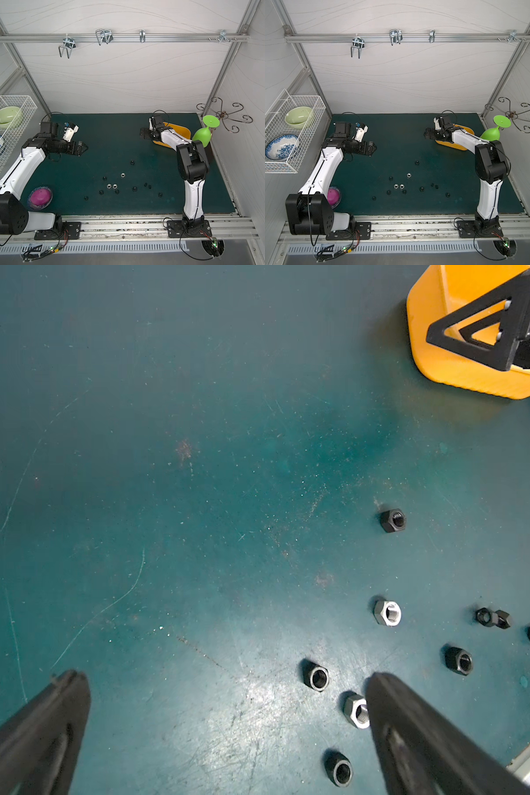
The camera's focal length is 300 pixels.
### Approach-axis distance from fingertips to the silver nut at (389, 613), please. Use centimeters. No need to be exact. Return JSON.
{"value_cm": 18}

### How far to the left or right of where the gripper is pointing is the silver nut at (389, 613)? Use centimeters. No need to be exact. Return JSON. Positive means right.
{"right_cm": 17}

